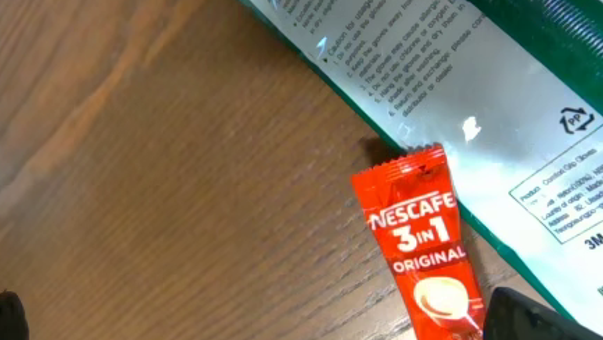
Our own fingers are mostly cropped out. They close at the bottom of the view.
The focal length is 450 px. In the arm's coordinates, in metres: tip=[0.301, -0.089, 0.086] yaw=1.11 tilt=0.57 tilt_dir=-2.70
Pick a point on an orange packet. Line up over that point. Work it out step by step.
Orange packet: pixel (405, 188)
Going straight down, the gripper lands at: (358, 234)
Error right in the picture ≈ 0.019 m
Error up in the picture ≈ 0.022 m
Picture right, in the arm's axes = (cos(yaw), sin(yaw)) = (cos(1.11), sin(1.11)) = (0.445, 0.896)
Picture up, in the arm's axes = (-sin(yaw), cos(yaw)) = (-0.896, 0.445)
Move = error right × picture right + error up × picture up = 0.019 × (0.445, 0.896) + 0.022 × (-0.896, 0.445) = (-0.011, 0.027) m
Goal = tip + move = (0.301, -0.089) + (-0.011, 0.027) = (0.290, -0.062) m
Length of the move = √((-0.011)² + 0.027²) = 0.029 m
Lined up before the move (within 0.02 m)? 0.029 ≥ 0.02, so no
